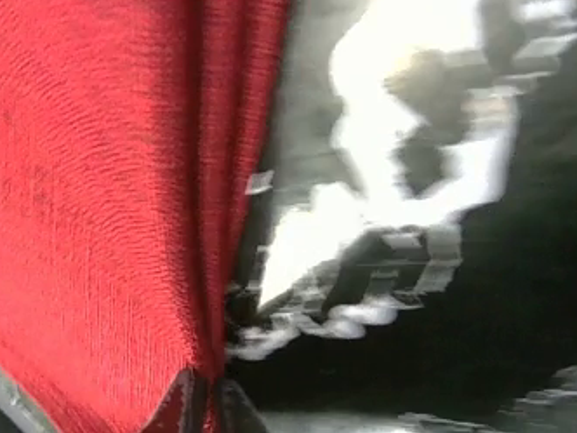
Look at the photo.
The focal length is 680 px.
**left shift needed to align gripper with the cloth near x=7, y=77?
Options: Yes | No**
Yes

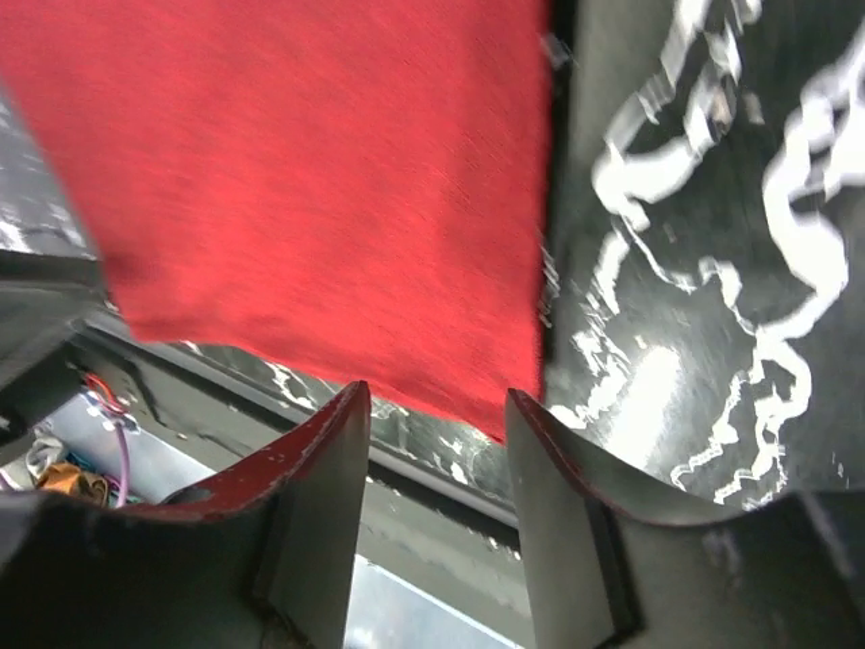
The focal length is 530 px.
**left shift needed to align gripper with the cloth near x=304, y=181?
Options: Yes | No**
Yes

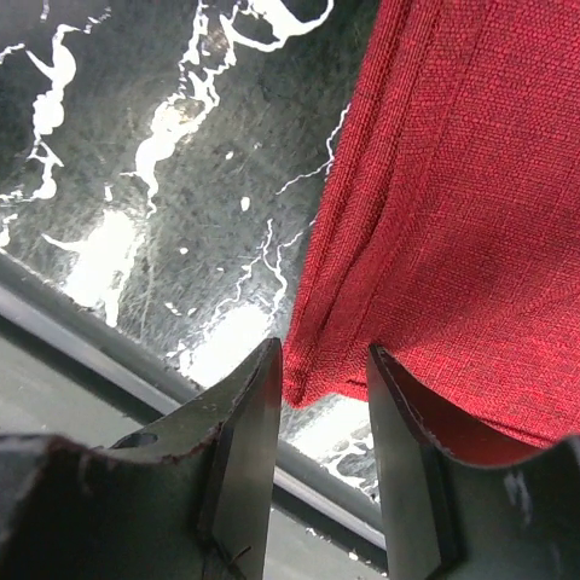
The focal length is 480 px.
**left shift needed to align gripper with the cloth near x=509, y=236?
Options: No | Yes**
No

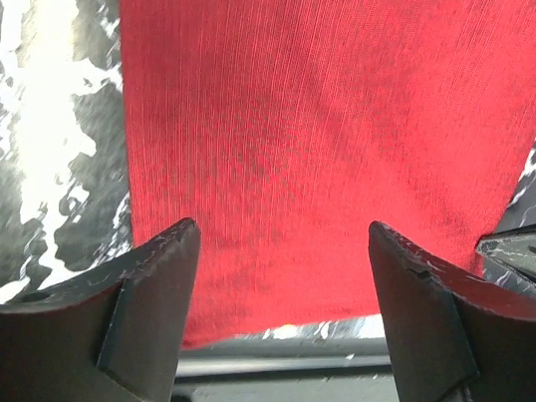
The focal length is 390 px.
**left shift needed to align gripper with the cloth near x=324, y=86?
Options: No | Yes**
No

